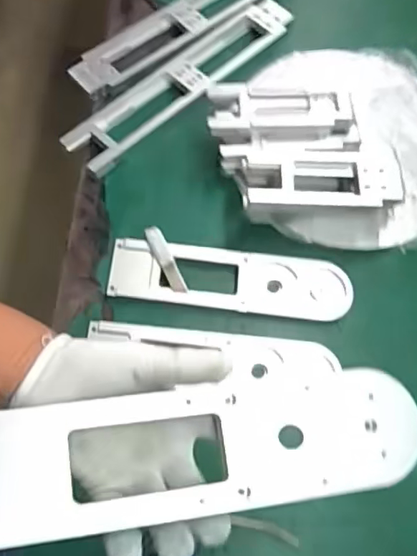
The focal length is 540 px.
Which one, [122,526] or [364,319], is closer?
[122,526]

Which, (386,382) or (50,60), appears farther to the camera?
(50,60)

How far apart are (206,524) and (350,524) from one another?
0.305m

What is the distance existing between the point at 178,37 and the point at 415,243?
448mm

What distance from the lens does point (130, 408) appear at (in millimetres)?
346

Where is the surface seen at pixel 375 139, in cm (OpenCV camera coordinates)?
(22.1, -18.4, 73.9)

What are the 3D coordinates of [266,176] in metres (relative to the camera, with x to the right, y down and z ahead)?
(0.072, -0.126, 0.686)

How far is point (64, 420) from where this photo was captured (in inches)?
13.18

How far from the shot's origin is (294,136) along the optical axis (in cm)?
69.1

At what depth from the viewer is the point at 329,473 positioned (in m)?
0.360

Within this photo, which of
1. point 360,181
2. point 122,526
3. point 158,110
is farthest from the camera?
point 158,110

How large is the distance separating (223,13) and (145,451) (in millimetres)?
692

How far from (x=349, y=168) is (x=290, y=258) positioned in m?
0.128

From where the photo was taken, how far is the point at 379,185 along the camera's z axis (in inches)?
25.63

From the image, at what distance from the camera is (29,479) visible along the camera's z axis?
0.321 meters

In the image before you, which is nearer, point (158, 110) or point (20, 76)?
point (158, 110)

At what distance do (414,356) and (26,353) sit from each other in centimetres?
47.4

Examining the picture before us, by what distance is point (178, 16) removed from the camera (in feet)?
2.685

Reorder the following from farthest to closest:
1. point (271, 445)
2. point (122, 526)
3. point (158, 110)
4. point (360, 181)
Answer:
point (158, 110), point (360, 181), point (271, 445), point (122, 526)

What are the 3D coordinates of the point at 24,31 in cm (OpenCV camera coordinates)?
(-61.4, -81.9, 181.5)

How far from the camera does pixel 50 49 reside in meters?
1.848

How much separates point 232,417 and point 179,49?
0.613 m

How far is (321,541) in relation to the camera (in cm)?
56.3
